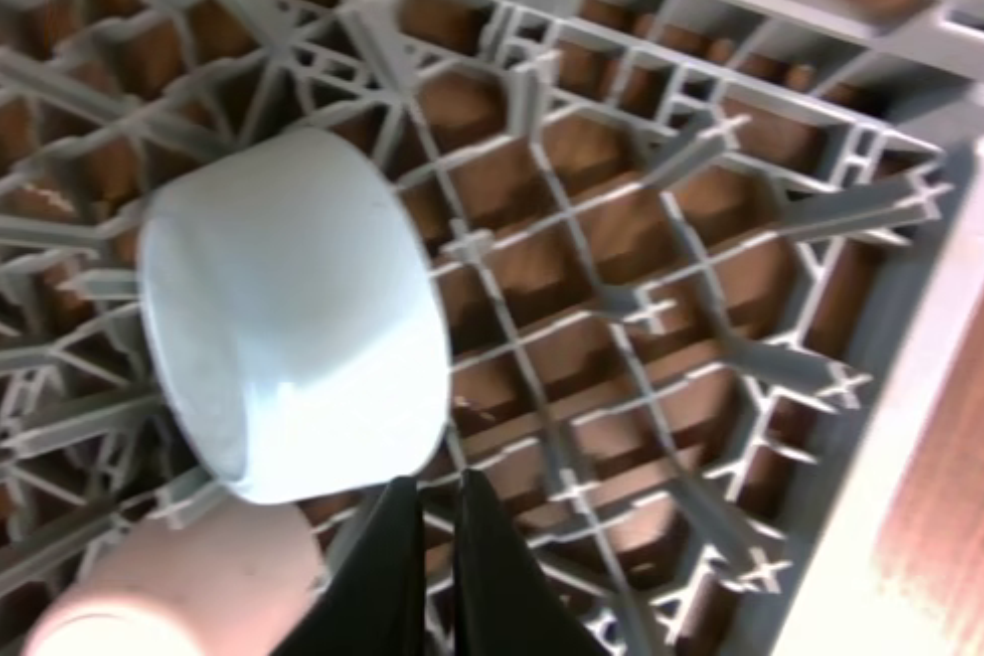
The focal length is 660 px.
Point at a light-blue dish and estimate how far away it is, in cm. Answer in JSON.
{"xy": [290, 343], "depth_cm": 16.2}
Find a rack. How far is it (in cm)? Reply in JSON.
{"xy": [695, 314], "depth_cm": 25.6}
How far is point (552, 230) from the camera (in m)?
0.264
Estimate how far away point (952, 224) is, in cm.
22.2
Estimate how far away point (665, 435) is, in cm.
24.3
